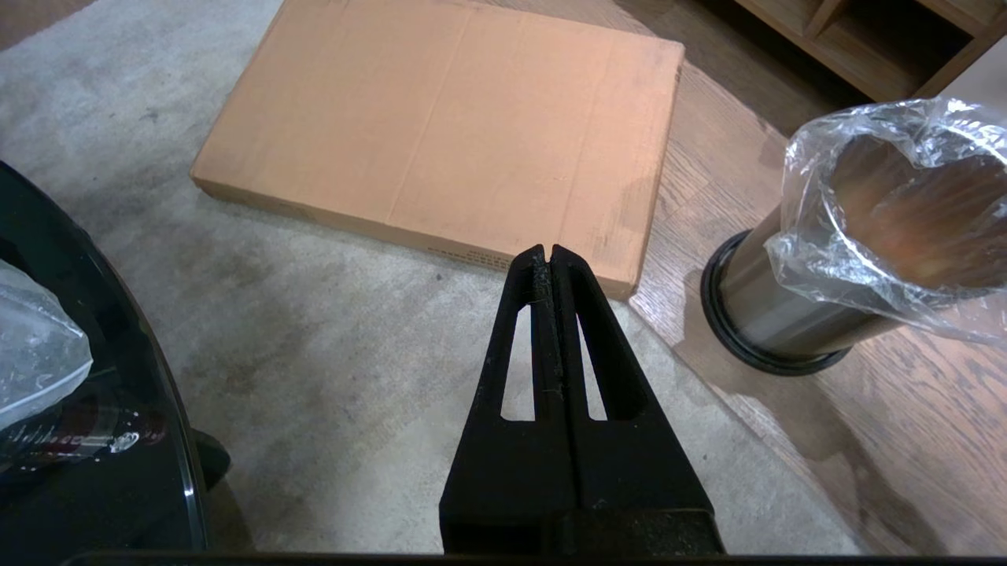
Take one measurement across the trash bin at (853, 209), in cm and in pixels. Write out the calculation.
Actual size ~ 25.2 cm
Edge pixels: (843, 110), (867, 337)
Apparent size = sqrt((867 - 843)**2 + (337 - 110)**2) = 228 px
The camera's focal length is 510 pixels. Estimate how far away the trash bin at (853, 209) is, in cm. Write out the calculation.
Depth = focal length * actual size / apparent size = 510 * 25.2 / 228 = 56.4 cm
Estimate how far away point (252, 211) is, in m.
0.849
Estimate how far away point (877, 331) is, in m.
0.567
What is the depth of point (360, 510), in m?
0.685
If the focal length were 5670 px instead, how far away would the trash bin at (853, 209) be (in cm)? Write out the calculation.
Depth = focal length * actual size / apparent size = 5670 * 25.2 / 228 = 626.7 cm
